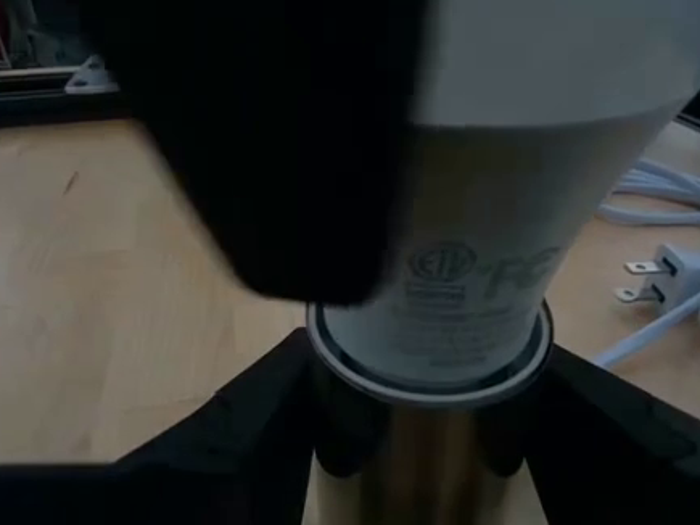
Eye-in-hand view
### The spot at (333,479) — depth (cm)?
8.7 cm

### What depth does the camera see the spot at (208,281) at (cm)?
20.8 cm

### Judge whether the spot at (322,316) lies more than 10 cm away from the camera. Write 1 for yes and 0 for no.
0

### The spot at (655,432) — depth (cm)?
6.3 cm

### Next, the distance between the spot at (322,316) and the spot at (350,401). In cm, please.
1.3 cm

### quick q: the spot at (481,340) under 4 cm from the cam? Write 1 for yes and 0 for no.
0

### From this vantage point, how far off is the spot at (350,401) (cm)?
7.4 cm

